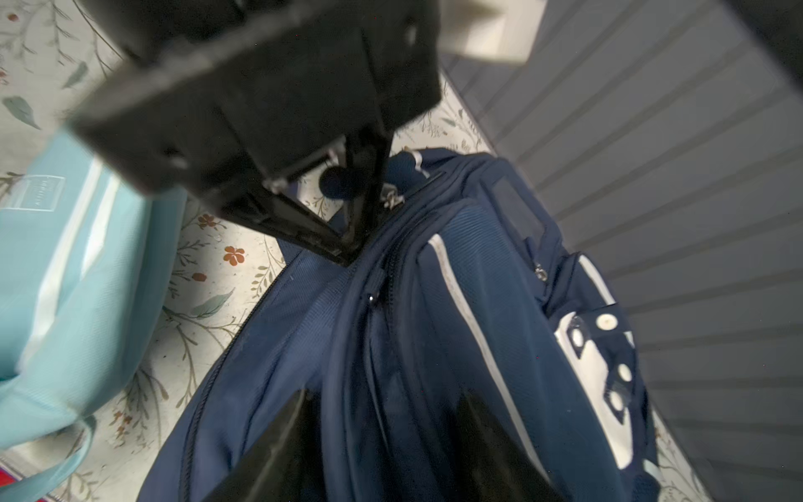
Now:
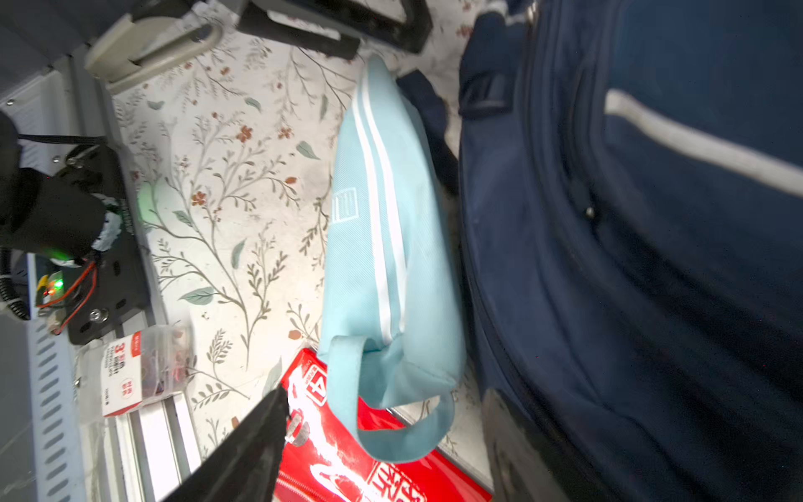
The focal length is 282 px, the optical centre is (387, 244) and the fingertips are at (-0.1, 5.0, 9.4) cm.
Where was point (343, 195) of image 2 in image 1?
[41, 181]
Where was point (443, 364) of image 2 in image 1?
[65, 394]
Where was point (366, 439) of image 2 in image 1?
out of view
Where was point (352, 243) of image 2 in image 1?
[30, 239]
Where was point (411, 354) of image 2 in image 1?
[28, 381]
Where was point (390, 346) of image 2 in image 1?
[22, 372]
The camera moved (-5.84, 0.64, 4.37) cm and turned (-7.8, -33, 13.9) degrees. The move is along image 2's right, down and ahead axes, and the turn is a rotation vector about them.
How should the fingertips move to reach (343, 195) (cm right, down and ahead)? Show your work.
In image 1: (41, 181)
Lens distortion: small
With the camera's turn undone = (41, 181) rotated by (7.8, 33, -13.9) degrees = (287, 210)
Parallax in x = 287 − 343 = -56 px
Pixels from centre = 287 − 387 = -100 px
Depth = (focal length × move right − pixels from centre × move ahead) ÷ parallax = (282 × (-5.84) − (-100) × 4.37) ÷ (-56) = (-1646.88 − (-437)) ÷ (-56) = -1209.88 ÷ (-56) = 21.6 cm
Right of the camera ≈ -3.4 cm
Down from the camera ≈ -3.5 cm
Offset = (right, down, depth) − fingertips = (-3.4, -3.5, 21.6) − (-0.1, 5.0, 9.4) = (-3.3, -8.5, 12.2) cm
Between the fingers? no
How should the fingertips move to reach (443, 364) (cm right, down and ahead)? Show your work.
In image 1: (65, 394)
Lens distortion: small
With the camera's turn undone = (65, 394) rotated by (7.8, 33, -13.9) degrees = (337, 345)
Parallax in x = 337 − 443 = -106 px
Pixels from centre = 337 − 387 = -50 px
Depth = (focal length × move right − pixels from centre × move ahead) ÷ parallax = (282 × (-5.84) − (-50) × 4.37) ÷ (-106) = (-1646.88 − (-218.5)) ÷ (-106) = -1428.38 ÷ (-106) = 13.5 cm
Right of the camera ≈ 2.7 cm
Down from the camera ≈ 5.4 cm
Offset = (right, down, depth) − fingertips = (2.7, 5.4, 13.5) − (-0.1, 5.0, 9.4) = (2.8, 0.4, 4.1) cm
Between the fingers? no
